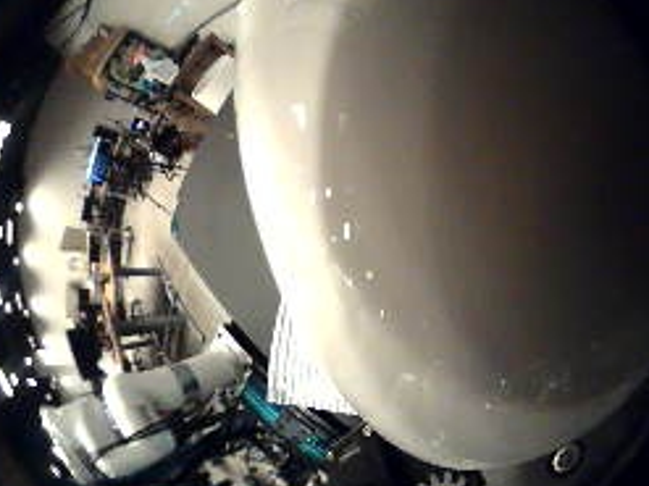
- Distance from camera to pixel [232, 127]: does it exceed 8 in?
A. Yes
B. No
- A. Yes
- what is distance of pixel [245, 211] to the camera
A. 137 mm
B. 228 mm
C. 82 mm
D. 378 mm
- D. 378 mm
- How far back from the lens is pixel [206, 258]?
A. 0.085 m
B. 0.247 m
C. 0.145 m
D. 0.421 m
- D. 0.421 m
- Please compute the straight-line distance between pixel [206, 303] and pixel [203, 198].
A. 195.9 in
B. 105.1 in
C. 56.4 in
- C. 56.4 in
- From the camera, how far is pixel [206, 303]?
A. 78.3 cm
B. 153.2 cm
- B. 153.2 cm
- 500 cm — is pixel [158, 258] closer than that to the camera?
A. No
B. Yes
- B. Yes
